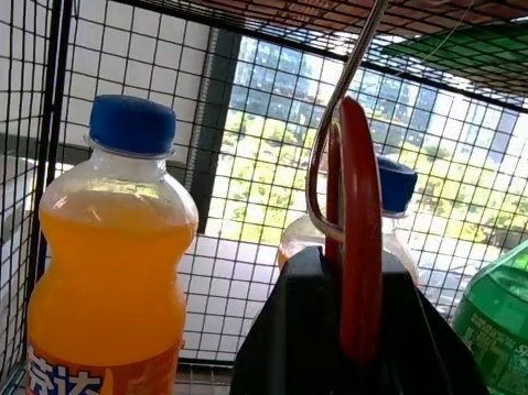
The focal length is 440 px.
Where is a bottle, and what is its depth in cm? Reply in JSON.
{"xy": [117, 217], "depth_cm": 15.6}
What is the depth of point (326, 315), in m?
0.066
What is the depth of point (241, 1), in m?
0.186
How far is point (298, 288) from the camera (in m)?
0.070
